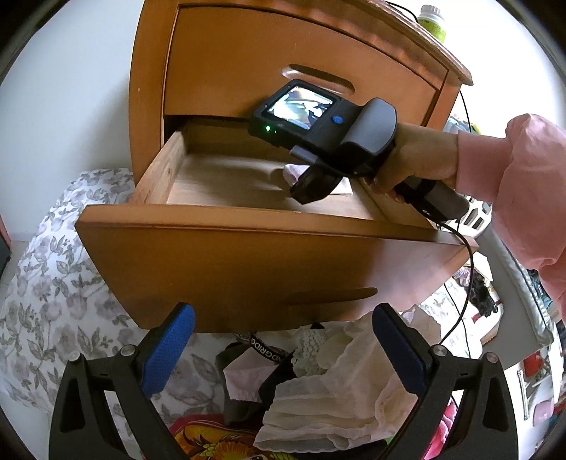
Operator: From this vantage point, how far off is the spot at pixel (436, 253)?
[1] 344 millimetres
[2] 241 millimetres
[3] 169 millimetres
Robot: [3]
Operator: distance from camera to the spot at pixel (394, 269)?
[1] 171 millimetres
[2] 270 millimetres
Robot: [1]
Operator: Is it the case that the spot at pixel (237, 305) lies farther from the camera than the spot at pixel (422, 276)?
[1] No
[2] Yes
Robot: [1]
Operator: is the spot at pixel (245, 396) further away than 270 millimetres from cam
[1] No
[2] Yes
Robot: [1]
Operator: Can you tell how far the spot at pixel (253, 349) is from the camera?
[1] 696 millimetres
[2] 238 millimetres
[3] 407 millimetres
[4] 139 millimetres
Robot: [2]
